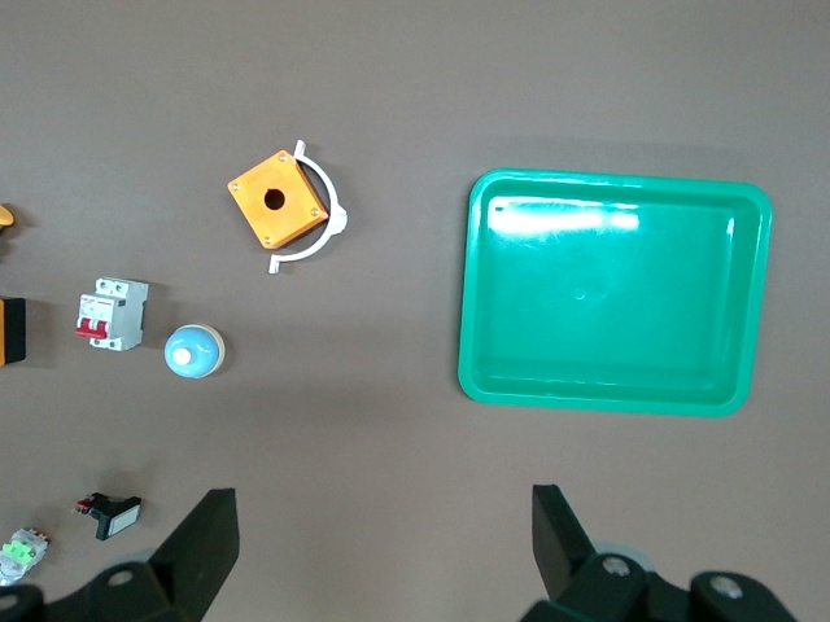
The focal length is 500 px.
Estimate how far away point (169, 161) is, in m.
0.575
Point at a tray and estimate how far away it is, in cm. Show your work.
Location: (615, 285)
Opposite edges: (464, 283), (760, 302)
Size in pixels = sqrt((760 - 464)^2 + (302 - 283)^2) = 297 px
Actual size ≈ 33.1 cm
Distance = focal length * actual size / size in pixels = 500 * 33.1 / 297 = 55.7 cm
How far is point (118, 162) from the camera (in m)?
0.576
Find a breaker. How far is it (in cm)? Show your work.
Location: (110, 316)
Opposite edges: (106, 348), (116, 278)
Size in pixels = sqrt((116 - 106)^2 + (348 - 278)^2) = 71 px
Actual size ≈ 7.7 cm
Distance = focal length * actual size / size in pixels = 500 * 7.7 / 71 = 54.2 cm
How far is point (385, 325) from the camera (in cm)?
59.1
